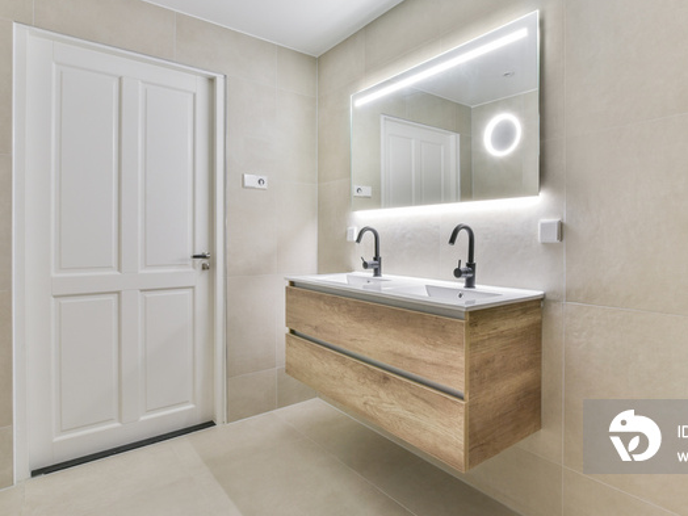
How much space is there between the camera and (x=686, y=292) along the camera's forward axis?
1222 millimetres

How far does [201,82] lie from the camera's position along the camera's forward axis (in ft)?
8.46

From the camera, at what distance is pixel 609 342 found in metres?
1.41

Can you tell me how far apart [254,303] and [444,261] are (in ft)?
4.39

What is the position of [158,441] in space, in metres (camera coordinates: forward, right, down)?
(2.47, -1.04, 1.04)

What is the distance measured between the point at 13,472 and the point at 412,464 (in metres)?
1.90

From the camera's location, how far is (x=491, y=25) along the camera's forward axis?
176 centimetres

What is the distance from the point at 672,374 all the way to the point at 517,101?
1.14 metres

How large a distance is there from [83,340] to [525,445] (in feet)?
7.35

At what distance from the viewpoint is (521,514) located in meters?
1.70

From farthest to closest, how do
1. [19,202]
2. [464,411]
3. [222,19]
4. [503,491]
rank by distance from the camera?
[222,19] → [19,202] → [503,491] → [464,411]

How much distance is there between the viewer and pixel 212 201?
2.63 metres

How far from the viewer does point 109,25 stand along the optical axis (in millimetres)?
2249

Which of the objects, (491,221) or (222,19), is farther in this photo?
(222,19)

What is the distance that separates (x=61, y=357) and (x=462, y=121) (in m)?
2.35

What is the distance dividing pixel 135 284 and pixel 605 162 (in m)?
2.39

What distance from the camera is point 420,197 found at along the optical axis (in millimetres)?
2154

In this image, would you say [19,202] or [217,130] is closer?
[19,202]

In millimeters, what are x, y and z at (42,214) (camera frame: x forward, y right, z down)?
(2179, -1492, -221)

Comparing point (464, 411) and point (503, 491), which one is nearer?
point (464, 411)

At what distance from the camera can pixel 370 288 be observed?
1.81m

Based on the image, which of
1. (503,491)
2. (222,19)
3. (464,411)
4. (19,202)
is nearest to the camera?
(464,411)

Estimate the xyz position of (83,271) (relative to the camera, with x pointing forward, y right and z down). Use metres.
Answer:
(2.30, -1.36, 0.06)
